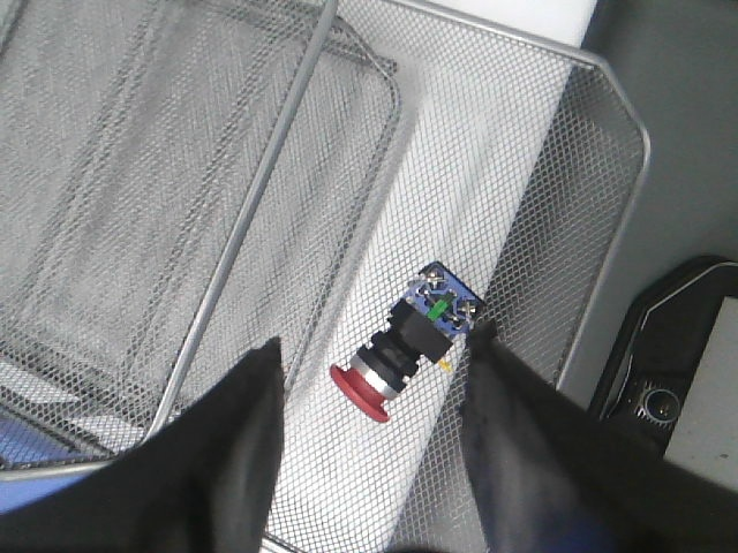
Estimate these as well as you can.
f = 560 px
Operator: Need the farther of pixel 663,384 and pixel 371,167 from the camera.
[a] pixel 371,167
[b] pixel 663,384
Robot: b
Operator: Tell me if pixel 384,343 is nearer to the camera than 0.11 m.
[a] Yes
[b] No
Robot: b
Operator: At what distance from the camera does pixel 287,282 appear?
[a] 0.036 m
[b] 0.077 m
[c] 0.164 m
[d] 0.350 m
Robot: d
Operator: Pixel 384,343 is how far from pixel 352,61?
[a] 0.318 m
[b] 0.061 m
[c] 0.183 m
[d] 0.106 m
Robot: c
